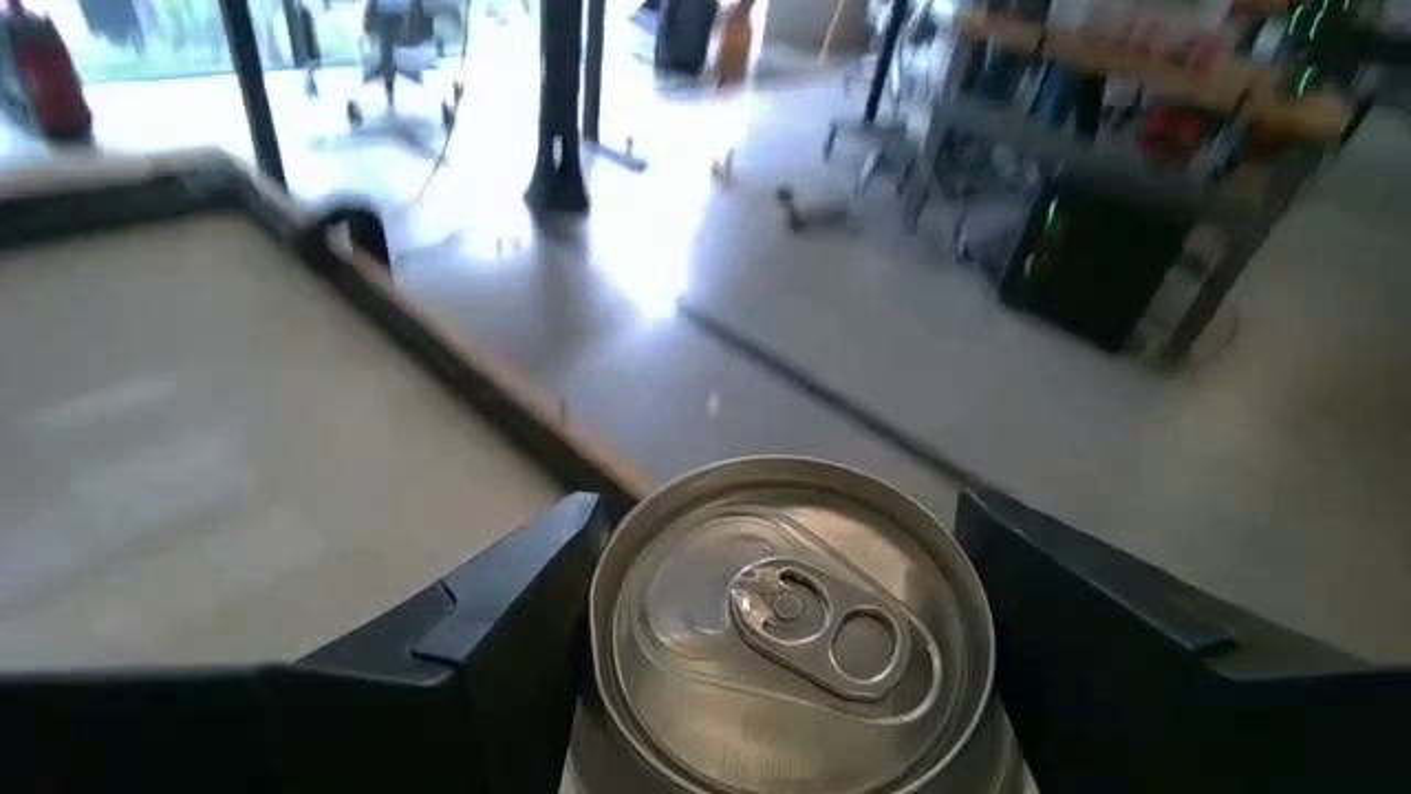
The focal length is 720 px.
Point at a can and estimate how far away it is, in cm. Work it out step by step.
Pixel: (790, 627)
Endpoints: (589, 625), (991, 625)
Size in the image = 991 - 589 = 402 px
Physical size ≈ 5.1 cm
Depth = focal length * physical size / size in the image = 720 * 5.1 / 402 = 9.1 cm
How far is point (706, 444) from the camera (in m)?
1.841
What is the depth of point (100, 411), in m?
0.413
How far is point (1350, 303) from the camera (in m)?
3.248
